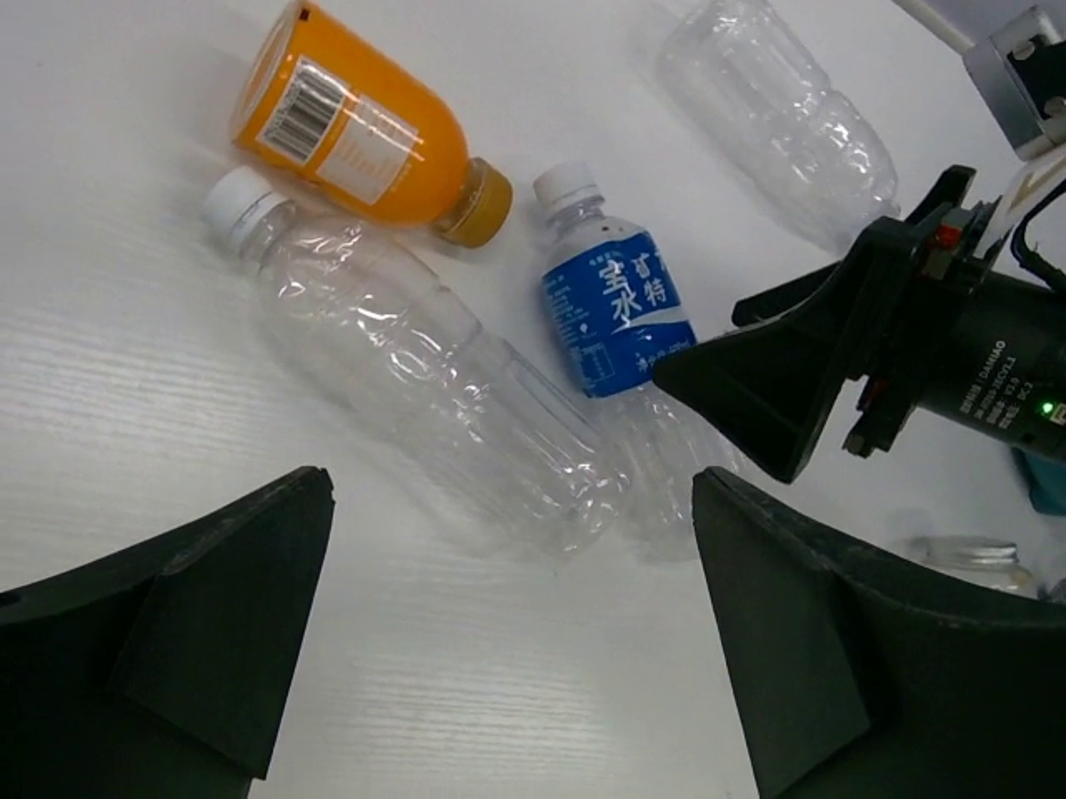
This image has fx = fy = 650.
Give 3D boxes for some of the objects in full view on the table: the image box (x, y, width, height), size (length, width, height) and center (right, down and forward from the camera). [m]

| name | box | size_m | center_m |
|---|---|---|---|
| clear plastic bottle | [205, 168, 423, 388] | [0.227, 0.061, 0.040] | [-0.044, -0.008, 0.295] |

